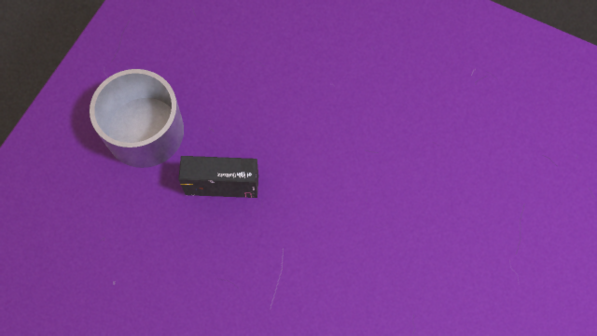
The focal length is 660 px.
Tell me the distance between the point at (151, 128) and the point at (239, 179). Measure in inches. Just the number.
3.9
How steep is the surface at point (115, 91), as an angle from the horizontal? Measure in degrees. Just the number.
90
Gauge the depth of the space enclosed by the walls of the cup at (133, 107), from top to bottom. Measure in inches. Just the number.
1.6
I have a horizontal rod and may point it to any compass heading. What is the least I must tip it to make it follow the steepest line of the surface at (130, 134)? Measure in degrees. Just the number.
0
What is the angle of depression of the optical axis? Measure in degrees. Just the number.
70
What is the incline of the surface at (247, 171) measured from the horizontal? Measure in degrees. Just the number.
0
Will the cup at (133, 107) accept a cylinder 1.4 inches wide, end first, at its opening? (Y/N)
Y.
